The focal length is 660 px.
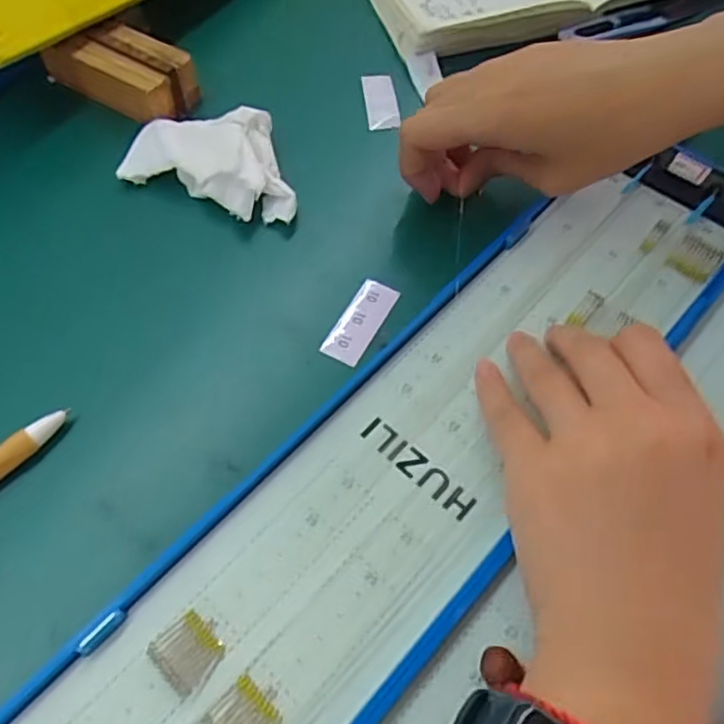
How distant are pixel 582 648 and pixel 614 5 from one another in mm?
384

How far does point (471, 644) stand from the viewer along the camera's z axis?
0.24 metres

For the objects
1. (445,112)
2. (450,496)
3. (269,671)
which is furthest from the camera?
(445,112)

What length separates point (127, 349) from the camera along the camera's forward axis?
41.8 centimetres

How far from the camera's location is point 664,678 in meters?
0.19

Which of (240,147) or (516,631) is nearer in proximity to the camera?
(516,631)

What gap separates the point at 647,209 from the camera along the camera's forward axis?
0.34 m

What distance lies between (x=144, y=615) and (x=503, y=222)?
26.2 cm

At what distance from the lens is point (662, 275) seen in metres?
0.32

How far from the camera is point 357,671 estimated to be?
23.7 cm

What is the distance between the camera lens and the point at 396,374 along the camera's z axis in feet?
0.96

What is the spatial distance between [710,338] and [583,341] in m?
0.08

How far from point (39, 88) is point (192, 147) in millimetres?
128

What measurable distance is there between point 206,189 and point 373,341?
0.400 ft

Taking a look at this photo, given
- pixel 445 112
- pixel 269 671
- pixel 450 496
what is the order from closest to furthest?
pixel 269 671 < pixel 450 496 < pixel 445 112

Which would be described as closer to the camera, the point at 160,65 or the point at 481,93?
the point at 481,93

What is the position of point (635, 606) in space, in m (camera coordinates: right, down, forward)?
(0.077, 0.069, 0.200)

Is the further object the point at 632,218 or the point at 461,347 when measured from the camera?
the point at 632,218

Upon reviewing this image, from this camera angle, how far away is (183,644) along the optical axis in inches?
9.23

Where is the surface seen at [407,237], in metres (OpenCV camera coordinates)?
(0.024, -0.068, 0.355)

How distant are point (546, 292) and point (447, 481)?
10.6 cm

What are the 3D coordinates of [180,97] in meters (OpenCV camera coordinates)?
(-0.105, -0.153, 0.365)

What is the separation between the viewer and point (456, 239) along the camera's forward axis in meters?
0.36
